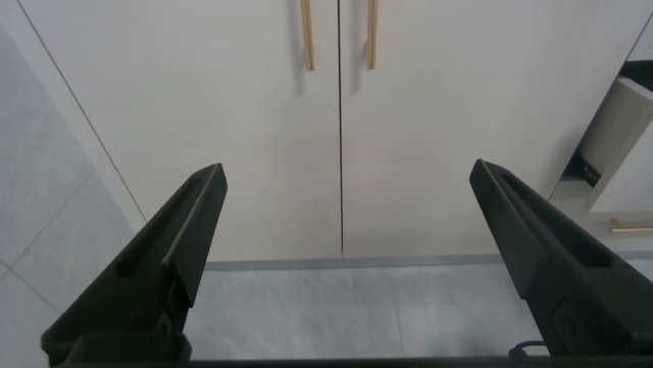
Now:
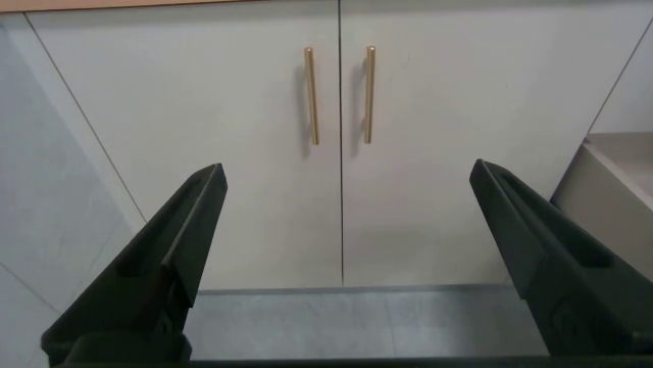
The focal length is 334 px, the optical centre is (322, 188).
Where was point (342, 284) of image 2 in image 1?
[341, 255]
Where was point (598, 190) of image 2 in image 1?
[637, 127]
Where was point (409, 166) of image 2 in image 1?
[417, 105]
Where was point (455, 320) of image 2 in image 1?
[466, 296]
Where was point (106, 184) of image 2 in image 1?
[72, 129]
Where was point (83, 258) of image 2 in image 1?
[42, 209]
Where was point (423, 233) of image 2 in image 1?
[432, 192]
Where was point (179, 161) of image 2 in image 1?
[153, 98]
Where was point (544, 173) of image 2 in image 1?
[571, 114]
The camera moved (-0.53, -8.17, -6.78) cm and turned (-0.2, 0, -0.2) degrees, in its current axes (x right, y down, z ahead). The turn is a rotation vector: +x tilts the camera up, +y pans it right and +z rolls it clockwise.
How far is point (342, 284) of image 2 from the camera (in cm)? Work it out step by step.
In image 1: (341, 255)
Lens distortion: small
With the camera's turn undone = (341, 255) rotated by (0.2, 0, 0.2) degrees = (341, 254)
Parallax in y = 254 - 284 = -30 px
Pixels from centre = 254 - 188 = 66 px
Depth = (focal length * move down - pixels from centre * move ahead) / parallax = (334 * (-8.17) - 66 * (-6.78)) / (-30) = (-2728.78 - (-447.48)) / (-30) = -2281.3 / (-30) = 76.0 cm
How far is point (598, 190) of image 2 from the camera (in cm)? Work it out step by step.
In image 1: (637, 127)
Lens distortion: too large to triangulate
Depth by eye ≈ 48.9 cm
